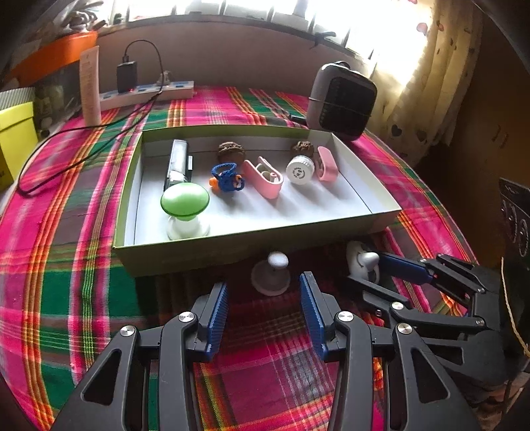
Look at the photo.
width (the pink clip at pixel <262, 175>)	2.7 cm
the pink clip at pixel <262, 175> compared to the power strip, nearer	the pink clip
